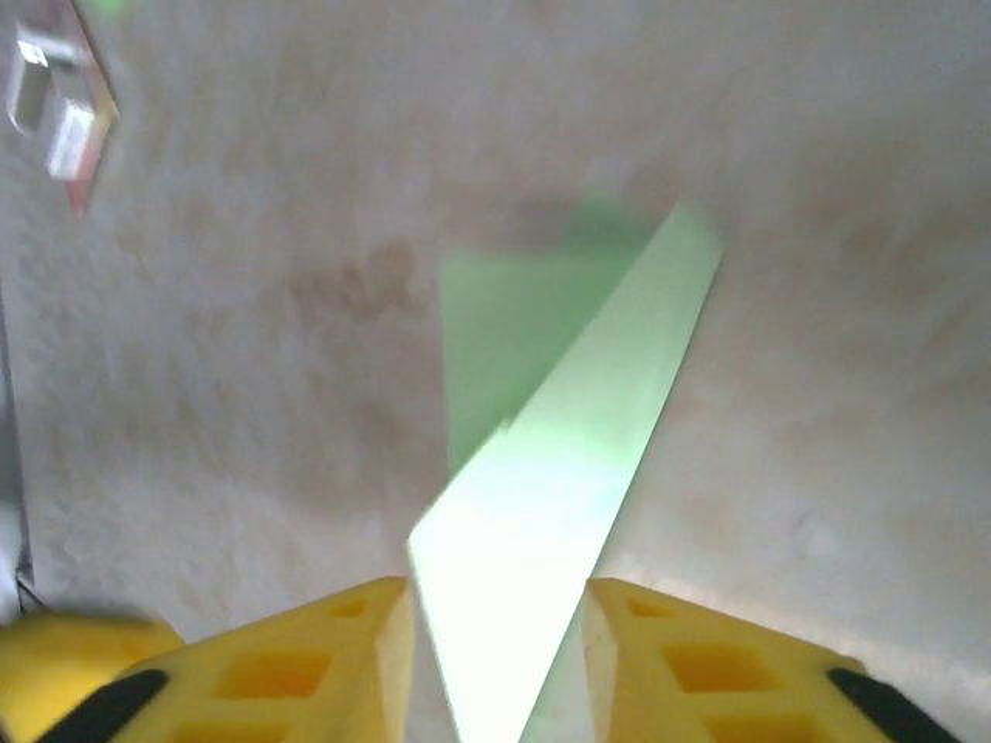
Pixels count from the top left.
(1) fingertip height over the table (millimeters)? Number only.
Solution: 81
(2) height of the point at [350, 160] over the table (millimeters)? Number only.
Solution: 0
